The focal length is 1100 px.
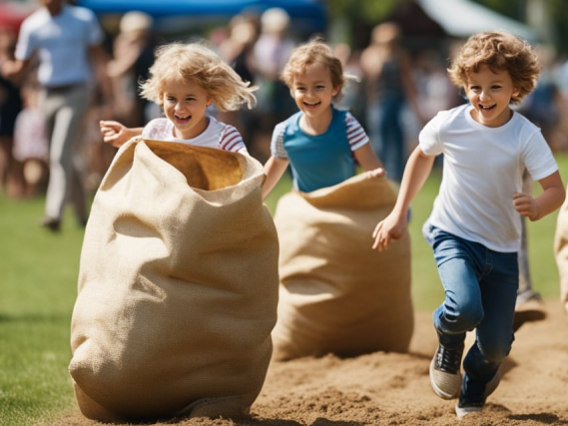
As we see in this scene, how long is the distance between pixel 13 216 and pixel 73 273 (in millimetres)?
4544

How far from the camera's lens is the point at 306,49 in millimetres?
5894

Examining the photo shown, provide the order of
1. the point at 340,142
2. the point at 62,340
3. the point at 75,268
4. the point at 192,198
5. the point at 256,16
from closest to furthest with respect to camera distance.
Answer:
the point at 192,198
the point at 340,142
the point at 62,340
the point at 75,268
the point at 256,16

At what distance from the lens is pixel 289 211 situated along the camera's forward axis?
6338mm

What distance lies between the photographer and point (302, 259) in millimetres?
6263

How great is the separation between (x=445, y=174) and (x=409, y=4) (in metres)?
27.4

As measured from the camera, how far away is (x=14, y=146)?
15976mm

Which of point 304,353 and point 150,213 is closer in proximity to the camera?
point 150,213

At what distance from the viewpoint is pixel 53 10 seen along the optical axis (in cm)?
1063

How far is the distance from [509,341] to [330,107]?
70.7 inches

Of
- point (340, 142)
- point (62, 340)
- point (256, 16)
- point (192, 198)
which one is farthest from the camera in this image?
point (256, 16)

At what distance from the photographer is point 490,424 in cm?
474

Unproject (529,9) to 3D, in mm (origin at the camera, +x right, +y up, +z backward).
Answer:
(10218, 8487, -45335)

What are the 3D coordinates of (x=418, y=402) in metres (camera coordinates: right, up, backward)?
(0.69, -0.97, -5.59)

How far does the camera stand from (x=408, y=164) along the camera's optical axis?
518 centimetres

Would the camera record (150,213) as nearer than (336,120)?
Yes

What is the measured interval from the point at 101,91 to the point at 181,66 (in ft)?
37.3

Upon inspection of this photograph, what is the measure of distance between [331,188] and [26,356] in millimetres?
2172

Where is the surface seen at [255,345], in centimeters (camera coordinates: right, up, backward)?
(-13, -58, -484)

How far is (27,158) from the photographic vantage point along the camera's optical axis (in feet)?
52.7

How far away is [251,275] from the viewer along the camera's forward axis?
4.80m

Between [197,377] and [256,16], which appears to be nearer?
[197,377]

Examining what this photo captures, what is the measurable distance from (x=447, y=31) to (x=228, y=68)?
26.8m
